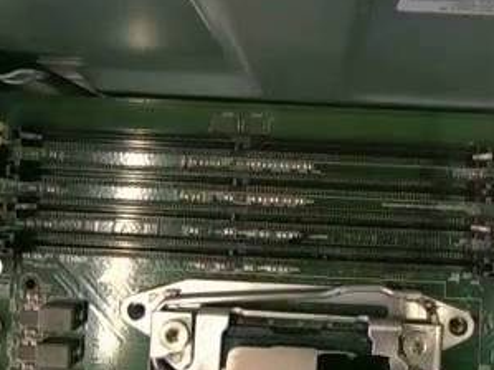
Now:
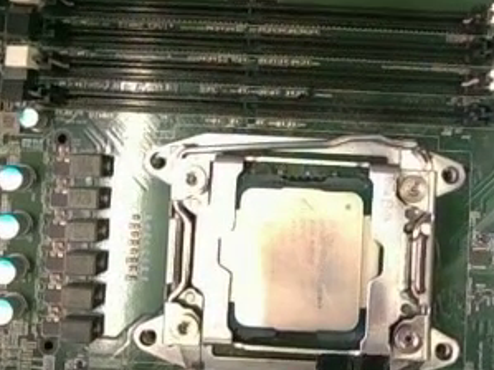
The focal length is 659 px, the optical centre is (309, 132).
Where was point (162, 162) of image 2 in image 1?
[140, 311]
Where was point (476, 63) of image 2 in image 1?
[487, 204]
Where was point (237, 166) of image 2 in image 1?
[222, 319]
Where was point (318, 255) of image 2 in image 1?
out of view
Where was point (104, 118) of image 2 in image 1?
[77, 261]
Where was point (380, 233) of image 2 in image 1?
out of view
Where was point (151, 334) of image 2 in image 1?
out of view
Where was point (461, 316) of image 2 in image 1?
out of view
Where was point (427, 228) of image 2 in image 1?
out of view
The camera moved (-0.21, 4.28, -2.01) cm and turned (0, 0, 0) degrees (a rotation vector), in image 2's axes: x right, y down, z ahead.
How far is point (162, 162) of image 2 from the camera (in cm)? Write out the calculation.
Match in image 1: (140, 311)
Lens distortion: small
With the camera's turn undone = (140, 311) rotated by (0, 0, 0) degrees = (140, 311)
Shift in y = 311 - 162 = 149 px
Pixels from centre = 311 - 132 = 179 px
Depth = (focal length * move down - pixels from centre * move ahead) / shift = (659 * 4.28 - 179 * (-2.01)) / 149 = (2820.52 - (-359.79)) / 149 = 3180.31 / 149 = 21.3 cm
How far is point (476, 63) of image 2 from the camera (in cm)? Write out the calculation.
Match in image 1: (487, 204)
Lens distortion: small
With the camera's turn undone = (487, 204) rotated by (0, 0, 0) degrees = (487, 204)
Shift in y = 204 - 63 = 141 px
Pixels from centre = 204 - 132 = 72 px
Depth = (focal length * move down - pixels from centre * move ahead) / shift = (659 * 4.28 - 72 * (-2.01)) / 141 = (2820.52 - (-144.72)) / 141 = 2965.24 / 141 = 21.0 cm
